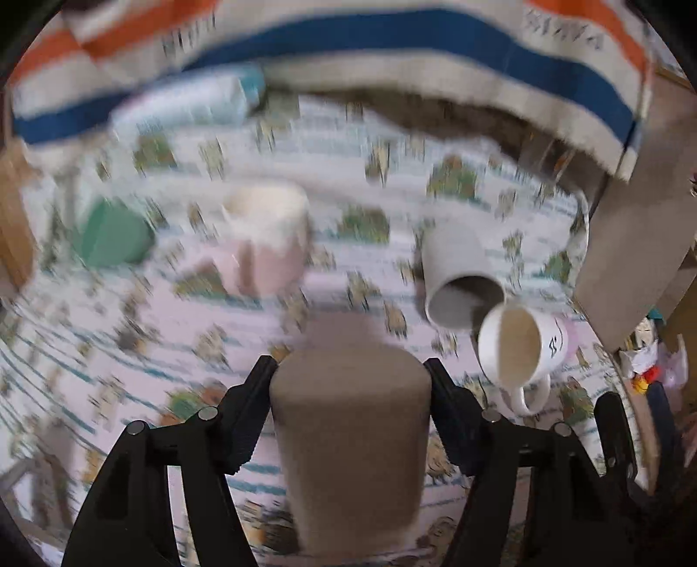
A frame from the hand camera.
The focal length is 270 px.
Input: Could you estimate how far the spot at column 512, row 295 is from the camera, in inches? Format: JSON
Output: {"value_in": 14.5}
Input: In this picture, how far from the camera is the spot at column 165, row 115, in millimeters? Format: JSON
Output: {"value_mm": 209}
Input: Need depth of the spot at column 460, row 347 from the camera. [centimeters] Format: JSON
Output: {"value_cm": 25.4}
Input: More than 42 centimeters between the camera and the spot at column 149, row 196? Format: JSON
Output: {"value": false}
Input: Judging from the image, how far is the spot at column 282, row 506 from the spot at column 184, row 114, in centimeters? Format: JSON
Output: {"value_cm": 38.7}
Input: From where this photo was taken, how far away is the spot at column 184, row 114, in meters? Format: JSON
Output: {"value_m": 0.215}
